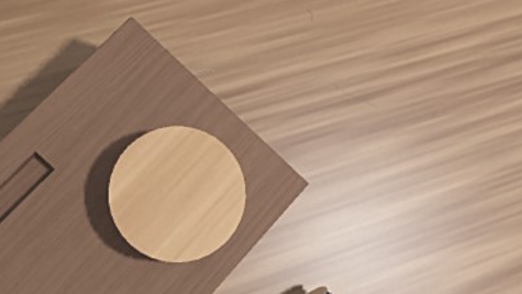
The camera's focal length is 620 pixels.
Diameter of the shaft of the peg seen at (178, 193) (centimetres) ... 4.1 cm
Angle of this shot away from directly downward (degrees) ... 14°
